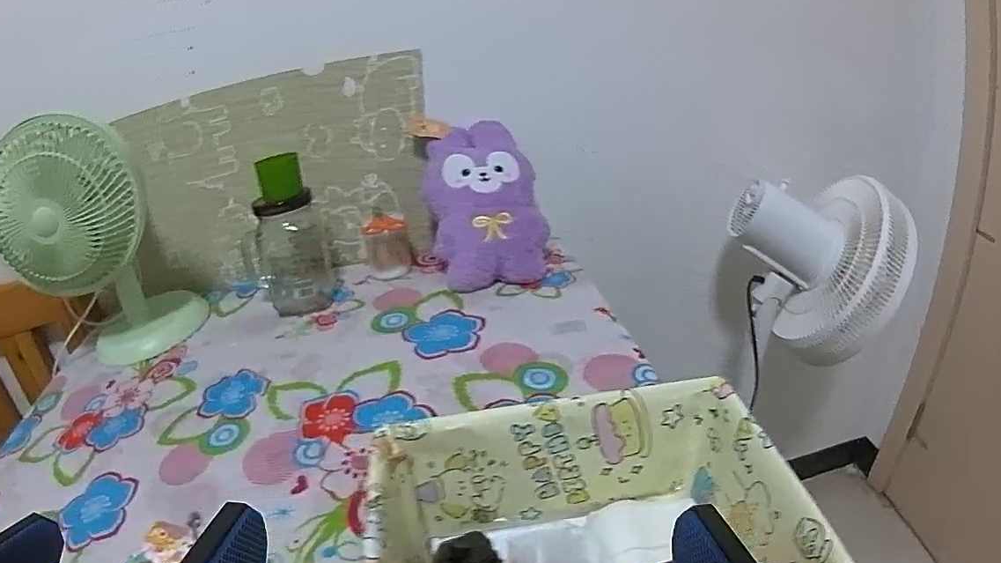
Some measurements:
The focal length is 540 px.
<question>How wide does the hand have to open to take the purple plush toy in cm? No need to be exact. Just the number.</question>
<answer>12</answer>
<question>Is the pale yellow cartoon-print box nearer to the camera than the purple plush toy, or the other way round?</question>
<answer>pale yellow cartoon-print box</answer>
